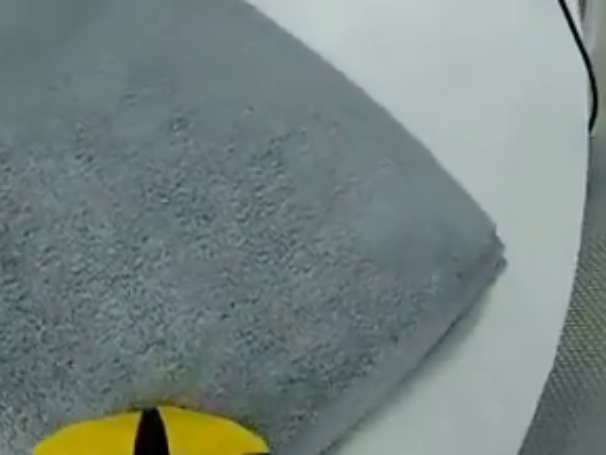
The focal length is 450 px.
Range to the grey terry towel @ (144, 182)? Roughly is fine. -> 127 millimetres
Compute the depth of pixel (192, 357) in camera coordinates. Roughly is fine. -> 110 millimetres
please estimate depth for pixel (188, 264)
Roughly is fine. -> 120 millimetres
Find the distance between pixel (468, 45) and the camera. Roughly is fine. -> 236 millimetres
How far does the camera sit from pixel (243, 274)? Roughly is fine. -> 123 millimetres
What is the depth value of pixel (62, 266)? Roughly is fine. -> 109 millimetres
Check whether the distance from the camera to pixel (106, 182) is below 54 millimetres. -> nope
